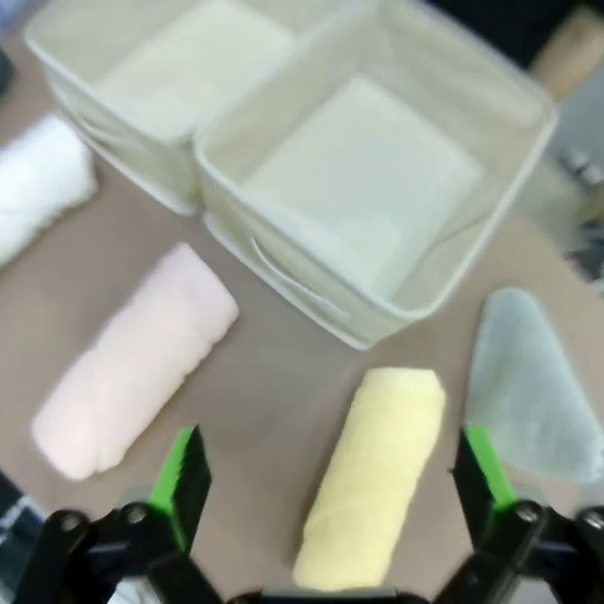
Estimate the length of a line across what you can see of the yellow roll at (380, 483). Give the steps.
Real span ≈ 8.1 cm
Endpoints: (328, 463), (413, 496)
Span in the image = √((413 - 328)² + (496 - 463)²) = 91 px
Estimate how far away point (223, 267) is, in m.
0.442
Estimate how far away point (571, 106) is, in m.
1.776
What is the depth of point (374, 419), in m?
0.385
